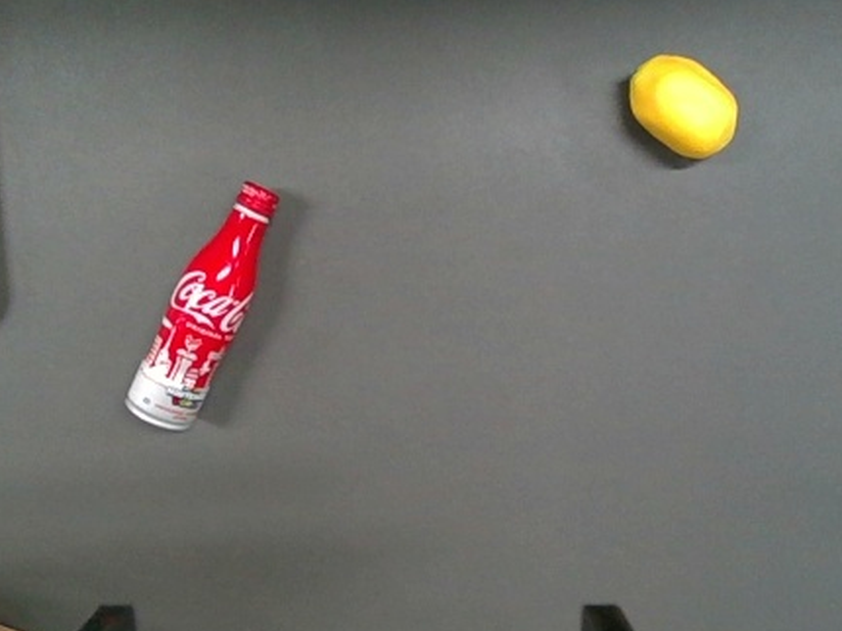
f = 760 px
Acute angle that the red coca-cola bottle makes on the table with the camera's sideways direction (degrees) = 61
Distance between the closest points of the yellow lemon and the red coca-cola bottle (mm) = 253
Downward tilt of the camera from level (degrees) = 82
